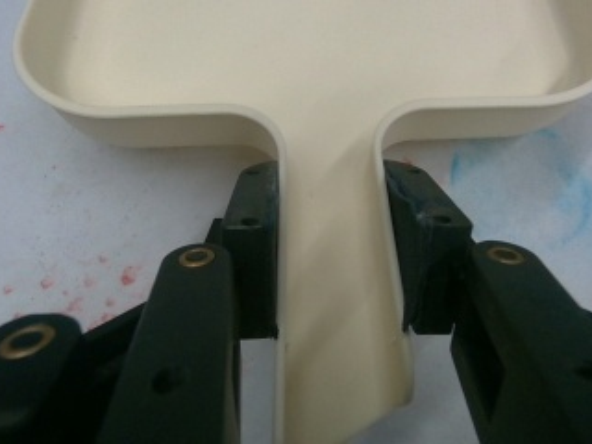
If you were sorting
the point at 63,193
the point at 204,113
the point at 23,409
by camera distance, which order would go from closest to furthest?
the point at 23,409
the point at 204,113
the point at 63,193

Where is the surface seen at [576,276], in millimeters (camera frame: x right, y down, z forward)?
(86, 17, 120)

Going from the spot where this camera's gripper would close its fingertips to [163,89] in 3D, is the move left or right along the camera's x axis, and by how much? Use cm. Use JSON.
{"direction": "left", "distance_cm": 4.8}

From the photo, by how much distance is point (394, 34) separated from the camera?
128 millimetres

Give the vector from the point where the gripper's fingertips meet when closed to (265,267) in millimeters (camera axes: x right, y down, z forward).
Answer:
(-14, 13, -32)

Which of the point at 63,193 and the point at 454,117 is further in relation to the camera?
the point at 63,193

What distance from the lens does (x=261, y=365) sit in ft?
0.388

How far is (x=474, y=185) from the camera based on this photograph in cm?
12.9

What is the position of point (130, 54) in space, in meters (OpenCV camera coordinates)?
(-0.052, -0.053, 0.128)

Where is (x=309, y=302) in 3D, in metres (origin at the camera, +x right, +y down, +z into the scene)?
(0.004, 0.020, 0.101)

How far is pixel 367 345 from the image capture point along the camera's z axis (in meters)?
0.101

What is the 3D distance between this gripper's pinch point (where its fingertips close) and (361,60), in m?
0.051

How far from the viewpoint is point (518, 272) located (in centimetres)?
6.5

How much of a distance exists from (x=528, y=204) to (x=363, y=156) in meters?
0.058

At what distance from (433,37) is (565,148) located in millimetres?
58

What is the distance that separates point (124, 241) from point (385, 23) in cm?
11.2

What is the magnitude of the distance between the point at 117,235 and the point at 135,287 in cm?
1.9

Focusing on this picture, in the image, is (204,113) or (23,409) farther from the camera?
(204,113)

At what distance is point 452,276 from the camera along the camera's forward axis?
7.3 centimetres

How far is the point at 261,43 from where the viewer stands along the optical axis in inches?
5.09

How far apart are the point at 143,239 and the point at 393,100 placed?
90 millimetres

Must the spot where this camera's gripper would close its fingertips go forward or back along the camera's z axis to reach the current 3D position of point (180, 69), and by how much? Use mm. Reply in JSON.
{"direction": "forward", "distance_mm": 18}

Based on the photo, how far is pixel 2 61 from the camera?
15.3 centimetres

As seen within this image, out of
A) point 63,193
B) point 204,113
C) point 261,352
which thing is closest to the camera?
point 204,113

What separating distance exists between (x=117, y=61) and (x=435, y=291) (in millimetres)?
116

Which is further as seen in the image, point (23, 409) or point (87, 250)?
point (87, 250)

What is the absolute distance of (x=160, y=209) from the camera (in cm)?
13.4
